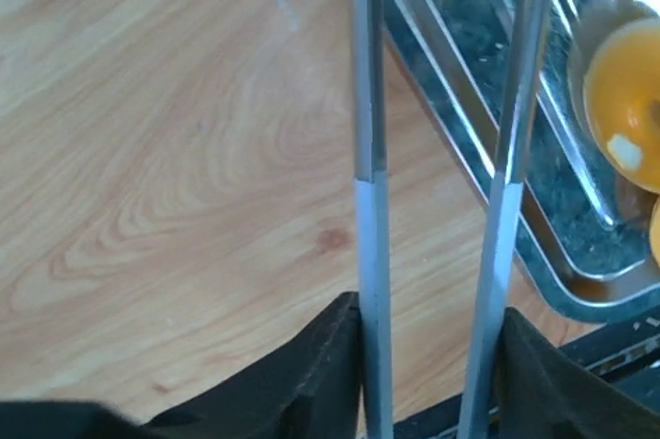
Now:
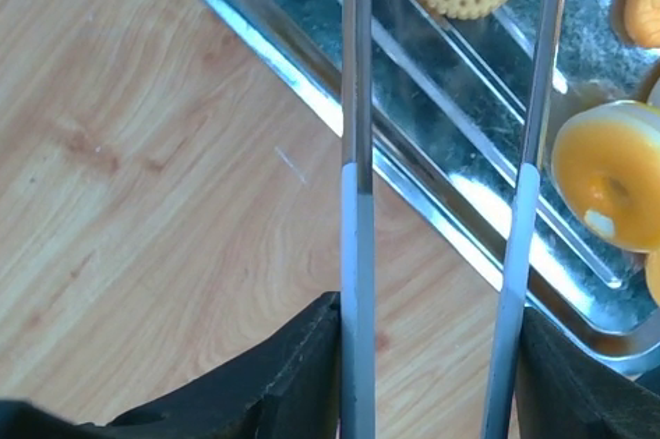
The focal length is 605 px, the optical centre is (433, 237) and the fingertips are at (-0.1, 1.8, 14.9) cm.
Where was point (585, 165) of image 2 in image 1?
[632, 82]
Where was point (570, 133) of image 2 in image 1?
[626, 40]
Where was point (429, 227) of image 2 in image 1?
[429, 120]
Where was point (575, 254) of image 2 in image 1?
[578, 183]
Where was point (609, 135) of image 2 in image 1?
out of view
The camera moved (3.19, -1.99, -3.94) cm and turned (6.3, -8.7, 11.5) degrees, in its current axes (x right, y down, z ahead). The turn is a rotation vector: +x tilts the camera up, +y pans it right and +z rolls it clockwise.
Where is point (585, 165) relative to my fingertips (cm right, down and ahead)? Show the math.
In image 1: (632, 82)
Lens distortion: small
Corrected for the turn = (632, 82) rotated by (-6.3, 8.7, -11.5) degrees = (702, 97)
Parallax in x = 702 − 585 = 117 px
Pixels from centre = 702 − 433 = 269 px
Depth = (focal length × move right − pixels from centre × move ahead) / parallax = (605 × 3.19 − 269 × (-3.94)) / 117 = (1929.95 − (-1059.86)) / 117 = 2989.81 / 117 = 25.6 cm
Right of the camera = (x − centre x) × depth / focal length = (585 − 433) × 25.6 / 605 = 6.4 cm
Down from the camera = (y − centre y) × depth / focal length = (165 − 237) × 25.6 / 605 = -3.0 cm
Offset = (right, down, depth) − fingertips = (6.4, -3.0, 25.6) − (-0.1, 1.8, 14.9) = (6.5, -4.8, 10.7) cm
Would the fingertips close on that exact spot? no
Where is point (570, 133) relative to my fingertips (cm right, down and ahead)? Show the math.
In image 1: (626, 40)
Lens distortion: small
Corrected for the turn = (626, 40) rotated by (-6.3, 8.7, -11.5) degrees = (685, 58)
Parallax in x = 685 − 570 = 115 px
Pixels from centre = 685 − 433 = 252 px
Depth = (focal length × move right − pixels from centre × move ahead) / parallax = (605 × 3.19 − 252 × (-3.94)) / 115 = (1929.95 − (-992.88)) / 115 = 2922.83 / 115 = 25.4 cm
Right of the camera = (x − centre x) × depth / focal length = (570 − 433) × 25.4 / 605 = 5.8 cm
Down from the camera = (y − centre y) × depth / focal length = (133 − 237) × 25.4 / 605 = -4.4 cm
Offset = (right, down, depth) − fingertips = (5.8, -4.4, 25.4) − (-0.1, 1.8, 14.9) = (5.9, -6.2, 10.5) cm
Would the fingertips close on that exact spot? no
